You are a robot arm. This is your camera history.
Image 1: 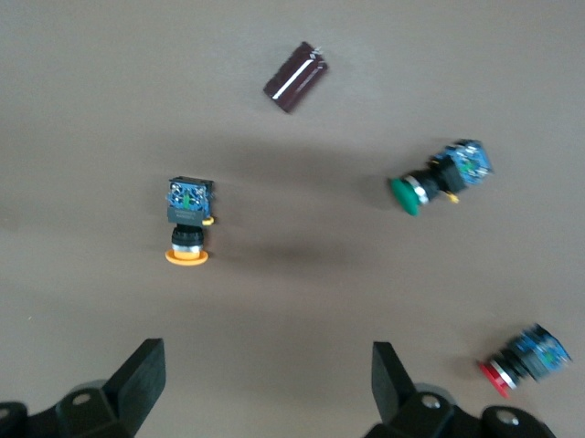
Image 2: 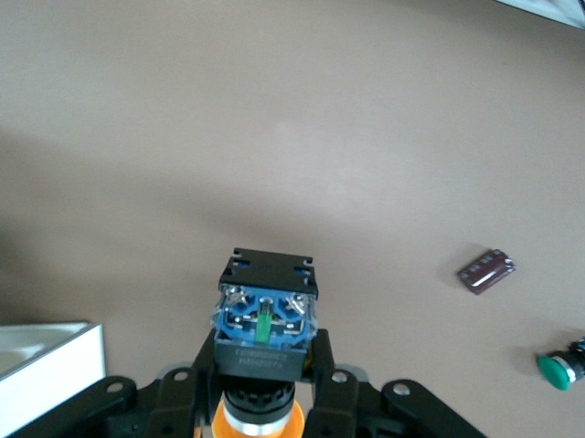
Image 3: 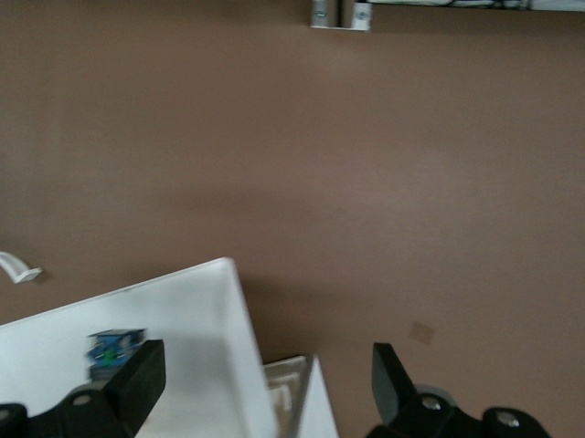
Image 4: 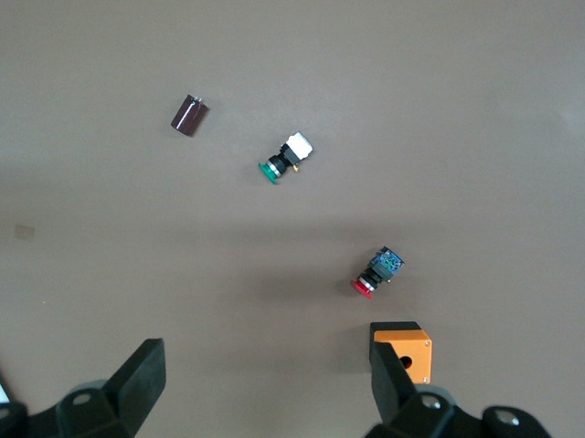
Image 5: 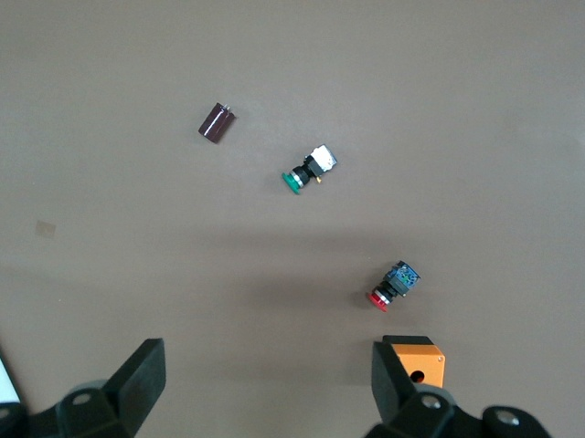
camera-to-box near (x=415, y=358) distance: 514 millimetres.
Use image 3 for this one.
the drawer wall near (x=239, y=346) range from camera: 292 millimetres.
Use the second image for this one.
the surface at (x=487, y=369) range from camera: 420 millimetres.
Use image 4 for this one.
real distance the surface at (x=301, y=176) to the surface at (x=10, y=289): 498 millimetres.
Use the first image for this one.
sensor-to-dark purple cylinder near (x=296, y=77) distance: 282 millimetres.
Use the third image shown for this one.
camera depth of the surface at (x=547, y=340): 456 millimetres.
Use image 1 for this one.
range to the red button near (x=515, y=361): 362 millimetres.
